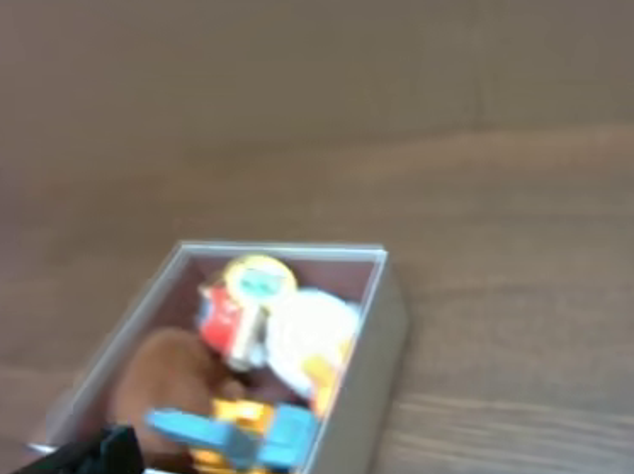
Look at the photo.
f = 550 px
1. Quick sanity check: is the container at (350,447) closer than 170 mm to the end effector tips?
No.
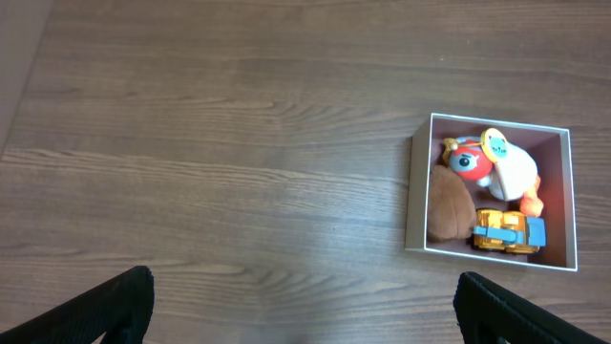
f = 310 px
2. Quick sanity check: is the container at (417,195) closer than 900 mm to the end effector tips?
Yes.
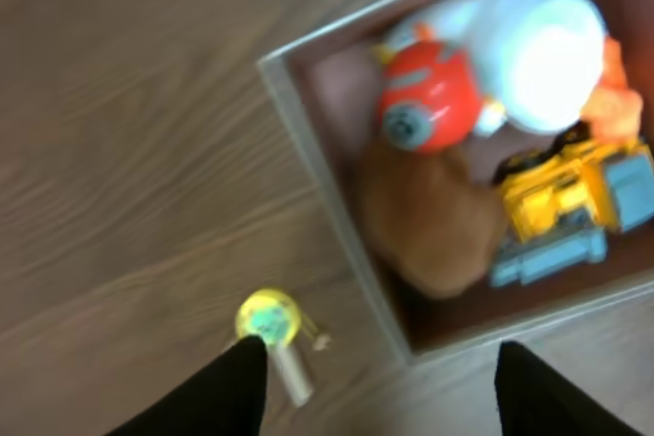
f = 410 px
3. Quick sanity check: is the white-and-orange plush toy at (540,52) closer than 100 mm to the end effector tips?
No.
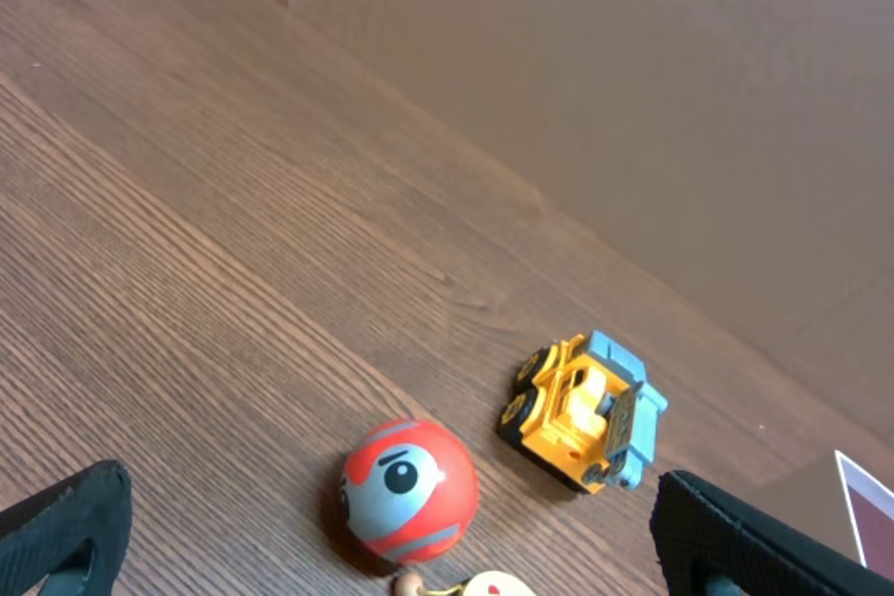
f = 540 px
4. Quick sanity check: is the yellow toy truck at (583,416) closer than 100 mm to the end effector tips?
No.
